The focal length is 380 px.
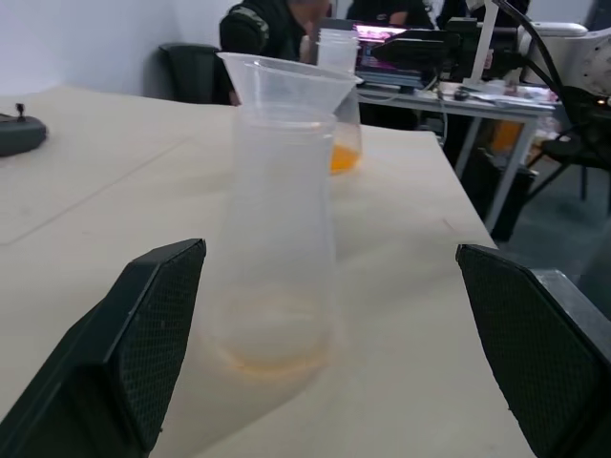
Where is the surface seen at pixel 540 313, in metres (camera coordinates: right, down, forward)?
(0.043, 0.015, 0.068)

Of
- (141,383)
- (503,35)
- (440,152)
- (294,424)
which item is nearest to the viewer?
(141,383)

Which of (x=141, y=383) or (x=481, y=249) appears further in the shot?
(x=481, y=249)

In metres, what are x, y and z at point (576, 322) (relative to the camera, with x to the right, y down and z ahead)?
(0.046, 0.016, 0.062)

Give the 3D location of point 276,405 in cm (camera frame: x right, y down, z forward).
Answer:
(-1.4, 8.7, 18.7)

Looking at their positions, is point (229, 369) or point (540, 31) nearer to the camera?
point (229, 369)

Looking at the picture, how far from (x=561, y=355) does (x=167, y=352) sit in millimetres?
72

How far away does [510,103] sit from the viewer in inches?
46.01

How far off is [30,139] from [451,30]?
0.468m

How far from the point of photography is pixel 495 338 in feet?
0.268

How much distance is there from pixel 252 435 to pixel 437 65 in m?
0.321

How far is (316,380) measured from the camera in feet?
0.668

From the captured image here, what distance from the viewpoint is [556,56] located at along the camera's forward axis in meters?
0.319

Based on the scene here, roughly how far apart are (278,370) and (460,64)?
29.6 centimetres

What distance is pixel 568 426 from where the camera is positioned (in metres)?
0.062

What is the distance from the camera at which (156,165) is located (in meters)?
0.469

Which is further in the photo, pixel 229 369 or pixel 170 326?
pixel 229 369

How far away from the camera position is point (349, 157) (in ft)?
1.646

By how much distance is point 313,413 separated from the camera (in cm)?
18.5

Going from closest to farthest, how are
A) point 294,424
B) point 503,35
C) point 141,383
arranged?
point 141,383
point 294,424
point 503,35

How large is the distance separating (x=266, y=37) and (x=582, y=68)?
805 mm

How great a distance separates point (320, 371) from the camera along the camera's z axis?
20.9 cm

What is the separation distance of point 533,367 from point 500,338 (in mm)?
10
